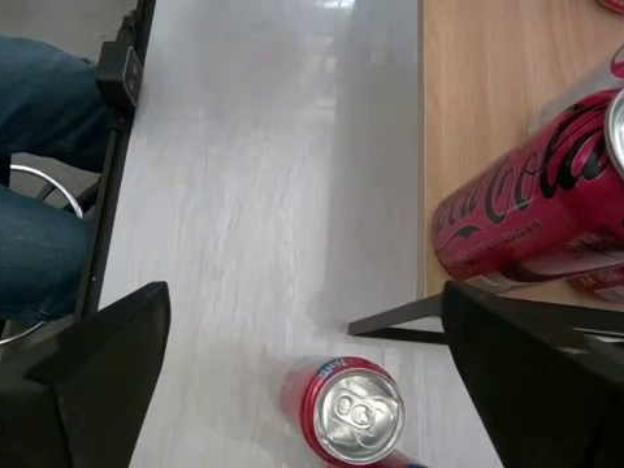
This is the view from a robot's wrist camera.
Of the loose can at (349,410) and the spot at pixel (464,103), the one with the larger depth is the spot at pixel (464,103).
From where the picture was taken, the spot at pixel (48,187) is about one hundred centimetres away.
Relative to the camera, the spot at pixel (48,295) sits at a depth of forty-eight centimetres.
